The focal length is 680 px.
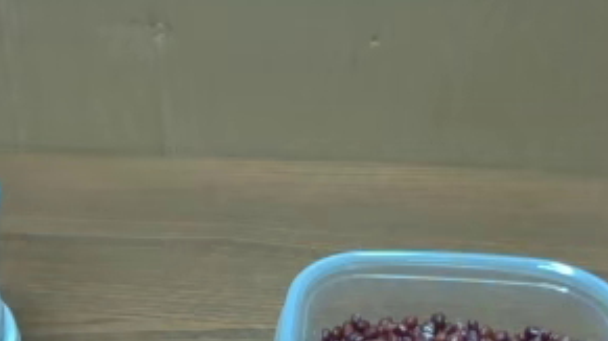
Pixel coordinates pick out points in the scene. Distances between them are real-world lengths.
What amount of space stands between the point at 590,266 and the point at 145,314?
30.5 centimetres

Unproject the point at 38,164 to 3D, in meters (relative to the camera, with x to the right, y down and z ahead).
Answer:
(-0.246, -0.006, 0.623)

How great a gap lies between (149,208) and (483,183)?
288 mm

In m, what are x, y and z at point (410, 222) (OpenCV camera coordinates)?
(0.083, 0.041, 0.529)

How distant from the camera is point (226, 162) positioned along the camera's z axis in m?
0.631

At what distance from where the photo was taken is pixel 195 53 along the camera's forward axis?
1.994 feet

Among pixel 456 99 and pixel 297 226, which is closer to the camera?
pixel 297 226

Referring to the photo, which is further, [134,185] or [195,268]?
[134,185]

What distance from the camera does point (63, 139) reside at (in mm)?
652

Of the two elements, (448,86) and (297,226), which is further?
(448,86)

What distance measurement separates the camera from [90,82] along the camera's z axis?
0.627m

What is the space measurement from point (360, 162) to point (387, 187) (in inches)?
2.14

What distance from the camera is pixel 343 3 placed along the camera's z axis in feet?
1.901

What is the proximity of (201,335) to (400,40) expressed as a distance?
31.6cm

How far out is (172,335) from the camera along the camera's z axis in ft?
1.319

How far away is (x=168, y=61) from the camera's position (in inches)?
24.12

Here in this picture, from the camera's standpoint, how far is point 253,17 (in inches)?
23.25

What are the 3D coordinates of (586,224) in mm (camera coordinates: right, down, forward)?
(219, 42, 529)

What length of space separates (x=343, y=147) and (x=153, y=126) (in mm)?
180

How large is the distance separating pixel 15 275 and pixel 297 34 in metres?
0.302

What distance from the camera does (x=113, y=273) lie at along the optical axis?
1.519 ft

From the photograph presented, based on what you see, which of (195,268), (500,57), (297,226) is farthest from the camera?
(500,57)

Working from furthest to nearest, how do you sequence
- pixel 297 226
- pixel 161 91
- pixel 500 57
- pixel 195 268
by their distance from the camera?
pixel 161 91 > pixel 500 57 > pixel 297 226 > pixel 195 268
